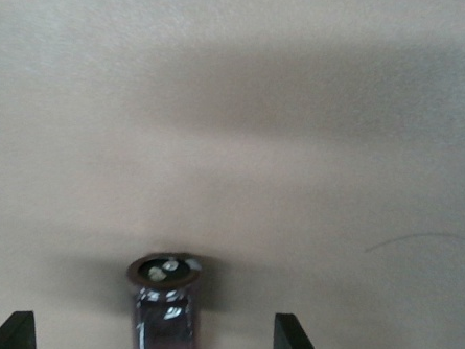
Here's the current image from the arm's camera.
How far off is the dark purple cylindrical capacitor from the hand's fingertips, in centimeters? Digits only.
0.9

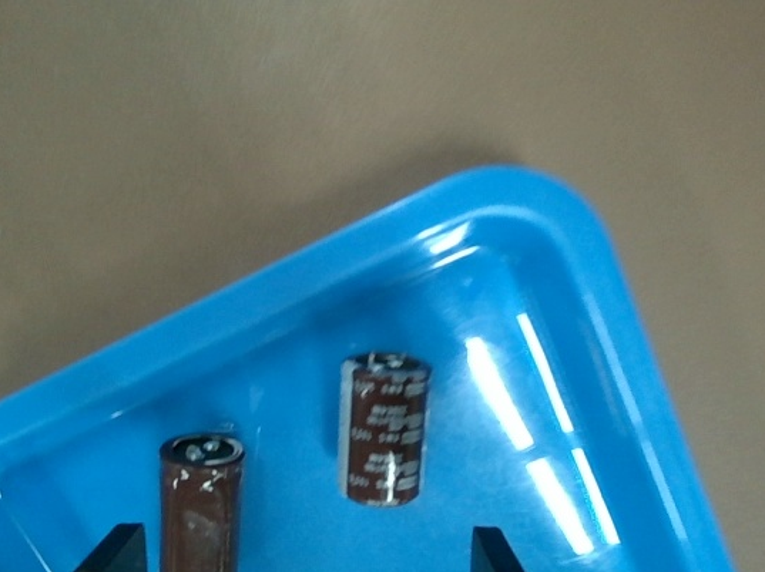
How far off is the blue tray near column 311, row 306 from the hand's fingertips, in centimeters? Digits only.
7.5

